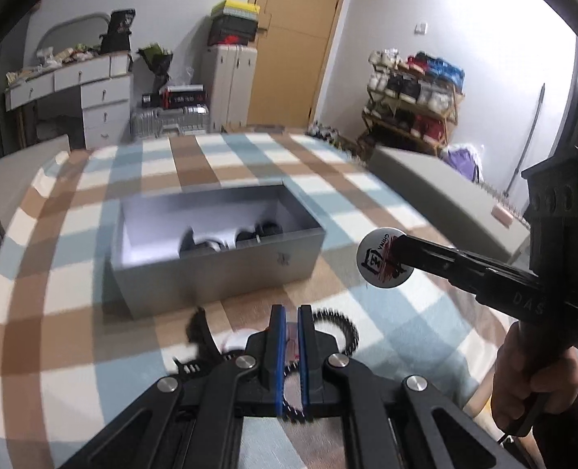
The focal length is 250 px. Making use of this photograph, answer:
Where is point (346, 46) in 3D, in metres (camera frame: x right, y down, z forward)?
(0.546, -1.838, 1.889)

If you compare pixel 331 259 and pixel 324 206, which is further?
pixel 324 206

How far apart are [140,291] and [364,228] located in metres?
0.304

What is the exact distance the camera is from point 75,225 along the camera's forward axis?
24.6 centimetres

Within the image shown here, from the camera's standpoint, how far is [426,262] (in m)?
0.137

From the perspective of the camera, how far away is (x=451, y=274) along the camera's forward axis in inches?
4.97

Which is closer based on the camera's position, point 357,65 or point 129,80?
point 129,80

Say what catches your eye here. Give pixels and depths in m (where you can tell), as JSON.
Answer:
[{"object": "round white printed badge", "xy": [386, 258], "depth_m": 0.159}, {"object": "small pink-and-red trinket", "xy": [291, 335]}, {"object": "open grey cardboard box", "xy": [217, 266], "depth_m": 0.187}, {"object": "checked cloth", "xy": [392, 200], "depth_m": 0.461}]

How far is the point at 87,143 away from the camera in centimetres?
116.7

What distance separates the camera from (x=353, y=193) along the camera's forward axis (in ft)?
1.455

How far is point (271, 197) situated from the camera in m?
0.290

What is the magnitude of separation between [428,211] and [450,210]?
0.056 m

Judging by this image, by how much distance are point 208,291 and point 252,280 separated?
4.1cm

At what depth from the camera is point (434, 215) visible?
0.467 metres

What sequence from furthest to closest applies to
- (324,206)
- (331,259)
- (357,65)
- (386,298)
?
(357,65), (324,206), (331,259), (386,298)

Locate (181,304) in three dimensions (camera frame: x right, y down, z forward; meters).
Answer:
(-0.092, 0.059, 0.194)

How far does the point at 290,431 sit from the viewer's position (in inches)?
5.36

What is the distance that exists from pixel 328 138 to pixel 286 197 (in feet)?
6.148
